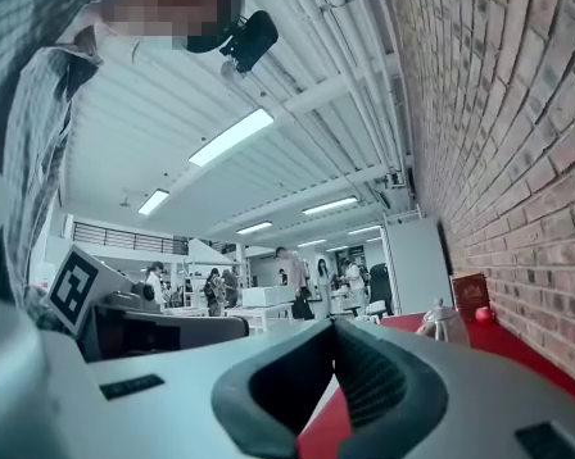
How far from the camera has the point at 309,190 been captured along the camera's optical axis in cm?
380.8

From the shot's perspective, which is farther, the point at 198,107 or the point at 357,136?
the point at 357,136

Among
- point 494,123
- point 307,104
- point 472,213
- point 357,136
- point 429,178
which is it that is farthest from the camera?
point 357,136

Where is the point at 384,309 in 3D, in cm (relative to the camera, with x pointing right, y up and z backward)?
(102.9, -90.2, -185.4)

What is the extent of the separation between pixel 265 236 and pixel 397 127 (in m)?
3.587

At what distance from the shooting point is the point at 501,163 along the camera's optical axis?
326 mm

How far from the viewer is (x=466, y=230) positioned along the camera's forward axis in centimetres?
78.9

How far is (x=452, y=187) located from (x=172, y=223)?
5235 millimetres

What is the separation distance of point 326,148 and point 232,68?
5.924ft

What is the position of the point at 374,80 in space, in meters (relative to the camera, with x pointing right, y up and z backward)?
(0.635, 1.223, -1.216)

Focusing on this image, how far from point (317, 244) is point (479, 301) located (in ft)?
12.073

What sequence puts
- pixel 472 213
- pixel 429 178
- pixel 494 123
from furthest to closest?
pixel 429 178 > pixel 472 213 > pixel 494 123

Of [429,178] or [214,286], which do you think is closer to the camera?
[429,178]

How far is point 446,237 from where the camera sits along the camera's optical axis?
1398 millimetres

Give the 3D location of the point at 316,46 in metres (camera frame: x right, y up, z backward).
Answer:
(0.159, 1.580, -1.292)

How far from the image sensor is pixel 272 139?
2.489m

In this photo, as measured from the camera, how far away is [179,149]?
2.523 m

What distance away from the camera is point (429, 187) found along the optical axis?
1667mm

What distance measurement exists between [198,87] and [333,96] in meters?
1.348

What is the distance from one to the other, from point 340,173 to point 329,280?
206.4 cm

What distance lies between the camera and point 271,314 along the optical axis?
2.452m

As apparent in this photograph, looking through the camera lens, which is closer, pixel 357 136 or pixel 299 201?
pixel 357 136

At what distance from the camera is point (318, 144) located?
2.562 m
